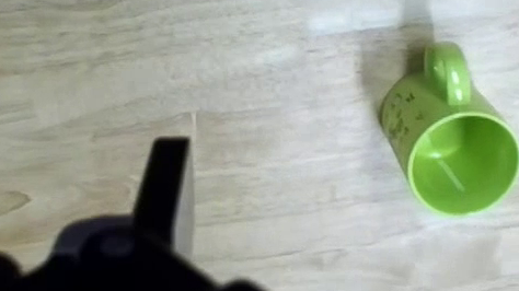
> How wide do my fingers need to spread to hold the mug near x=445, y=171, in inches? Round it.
3 inches.
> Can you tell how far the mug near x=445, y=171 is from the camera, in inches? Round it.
25 inches.
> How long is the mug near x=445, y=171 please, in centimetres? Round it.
12 centimetres.
